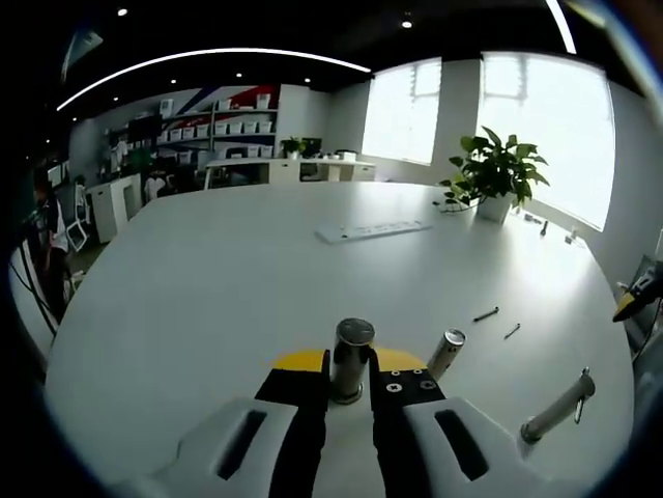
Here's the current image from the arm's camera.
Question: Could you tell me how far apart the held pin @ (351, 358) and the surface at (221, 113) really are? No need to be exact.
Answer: 208 in

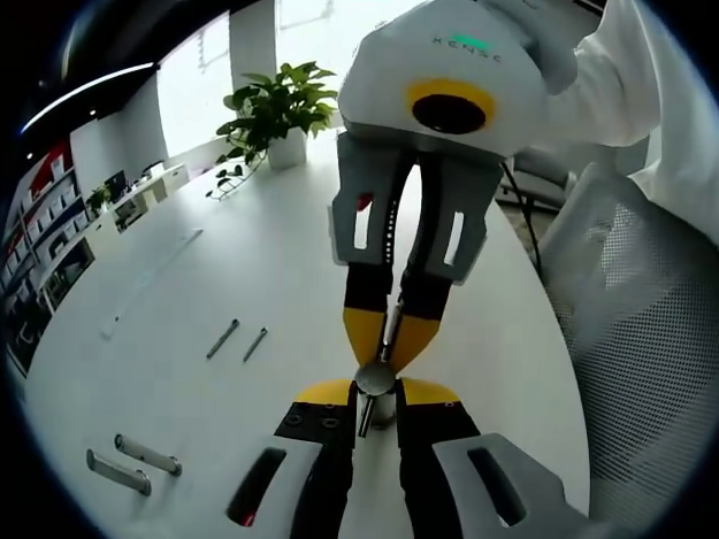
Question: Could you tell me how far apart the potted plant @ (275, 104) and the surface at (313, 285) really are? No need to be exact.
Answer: 25 in

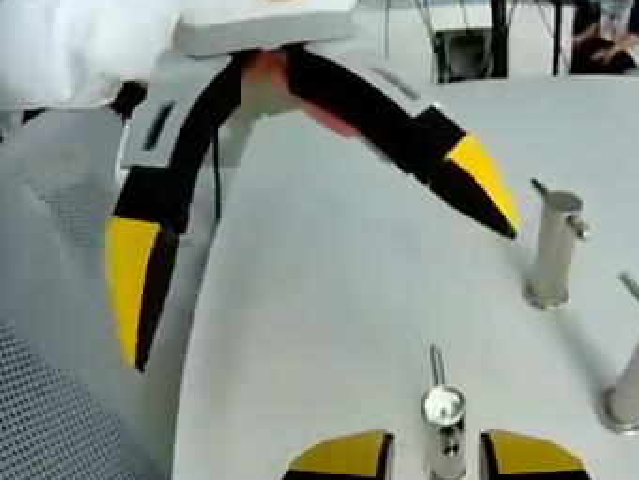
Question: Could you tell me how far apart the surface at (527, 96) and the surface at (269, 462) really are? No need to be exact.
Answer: 20 in

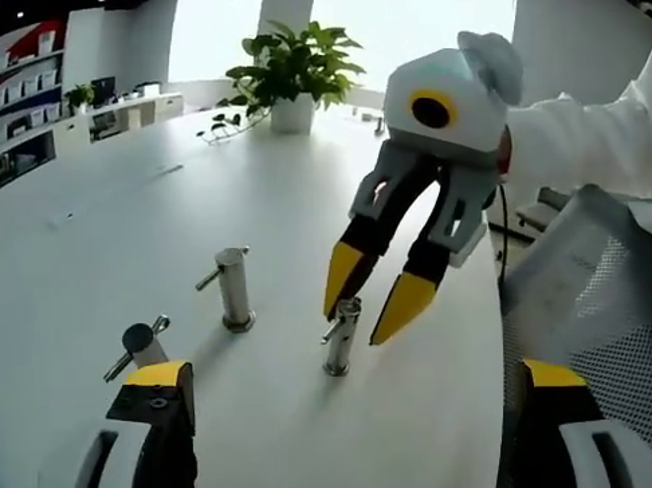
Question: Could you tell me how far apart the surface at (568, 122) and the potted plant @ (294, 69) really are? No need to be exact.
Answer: 28 in

